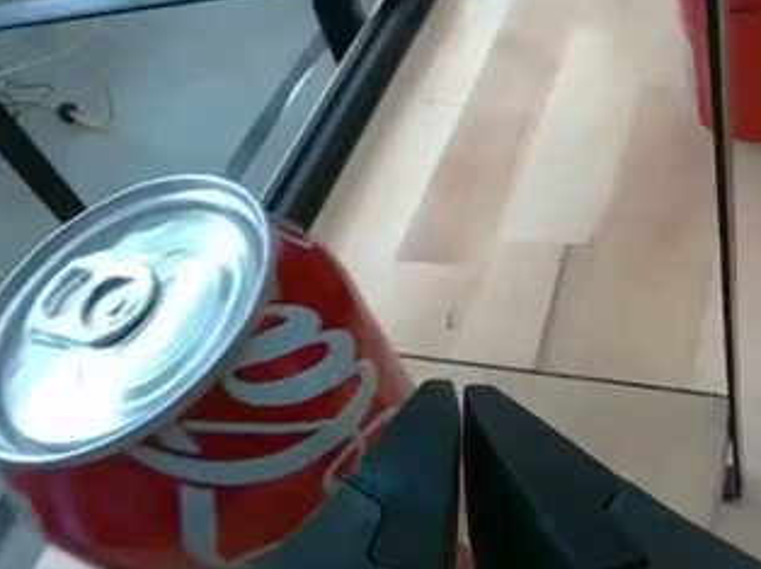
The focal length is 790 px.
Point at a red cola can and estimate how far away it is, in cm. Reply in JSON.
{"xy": [182, 383], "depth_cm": 10.5}
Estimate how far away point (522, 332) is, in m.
0.298
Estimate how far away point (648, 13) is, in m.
0.396
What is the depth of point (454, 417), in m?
0.092
